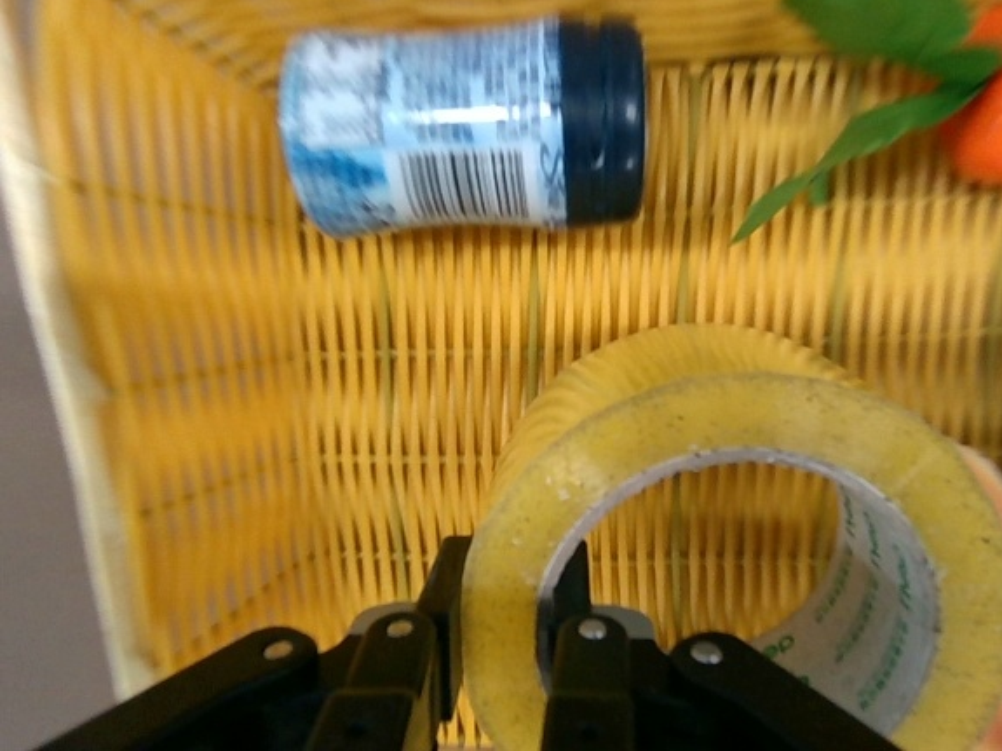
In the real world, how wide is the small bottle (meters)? roughly 0.042 metres
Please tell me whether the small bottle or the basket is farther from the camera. the basket
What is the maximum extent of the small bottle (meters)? roughly 0.078 metres
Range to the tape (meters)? roughly 0.207 metres
